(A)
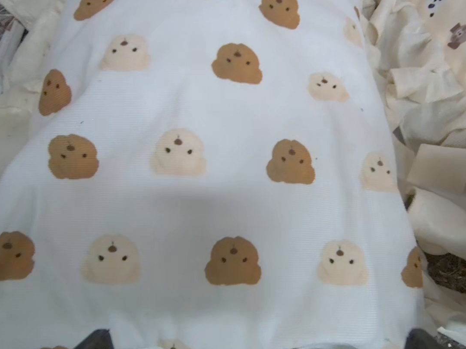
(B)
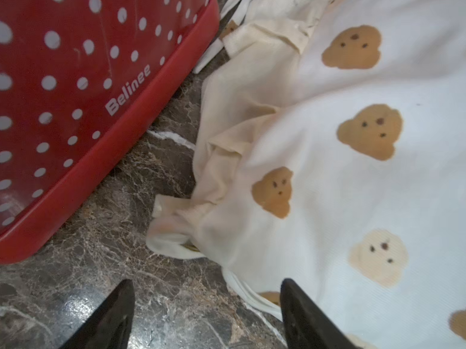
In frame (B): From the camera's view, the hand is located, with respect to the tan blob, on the left.
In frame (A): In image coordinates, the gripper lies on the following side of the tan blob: right.
